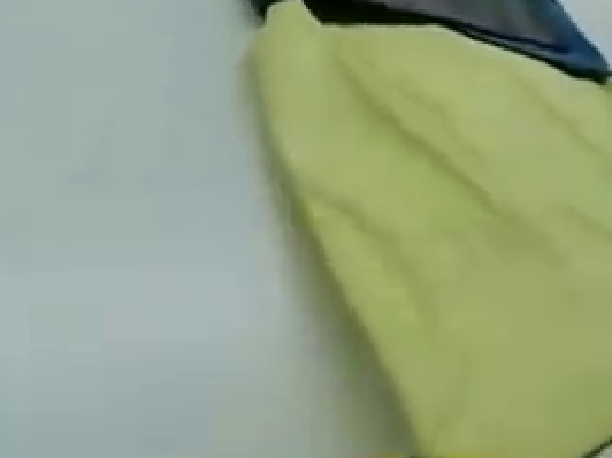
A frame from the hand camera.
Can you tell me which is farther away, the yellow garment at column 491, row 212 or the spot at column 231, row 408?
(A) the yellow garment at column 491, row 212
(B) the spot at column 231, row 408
A
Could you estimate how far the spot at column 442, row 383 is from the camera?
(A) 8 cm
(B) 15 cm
B
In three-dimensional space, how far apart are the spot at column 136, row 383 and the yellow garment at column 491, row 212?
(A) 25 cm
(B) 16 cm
B
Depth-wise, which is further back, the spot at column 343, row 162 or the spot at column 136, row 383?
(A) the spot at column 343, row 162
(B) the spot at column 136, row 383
A
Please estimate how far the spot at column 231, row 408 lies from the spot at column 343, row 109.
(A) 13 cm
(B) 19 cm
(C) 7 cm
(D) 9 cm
A
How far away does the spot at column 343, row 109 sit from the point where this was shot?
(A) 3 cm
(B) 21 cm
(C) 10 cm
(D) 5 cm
B
